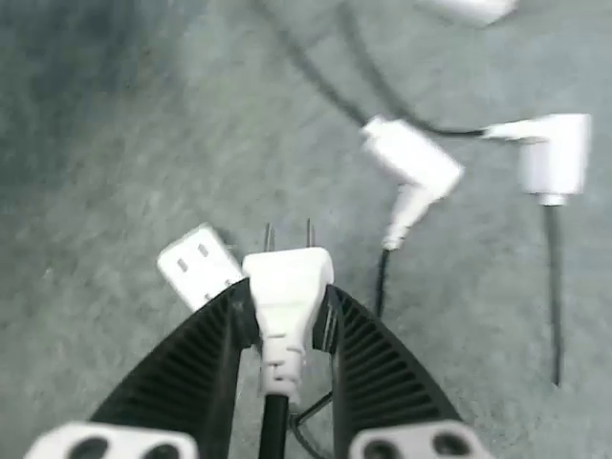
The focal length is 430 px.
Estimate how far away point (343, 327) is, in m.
0.114
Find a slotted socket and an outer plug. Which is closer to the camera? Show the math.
Slotted socket: at (199, 261), depth: about 22.2 cm
Outer plug: at (555, 154), depth: about 26.7 cm
Compare the depths: 22.2 < 26.7
Closer to the camera: slotted socket
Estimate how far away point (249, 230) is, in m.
0.231
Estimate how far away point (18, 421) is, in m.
0.205
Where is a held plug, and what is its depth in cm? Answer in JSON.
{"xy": [288, 277], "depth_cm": 13.0}
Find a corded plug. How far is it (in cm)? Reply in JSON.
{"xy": [413, 163], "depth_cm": 23.3}
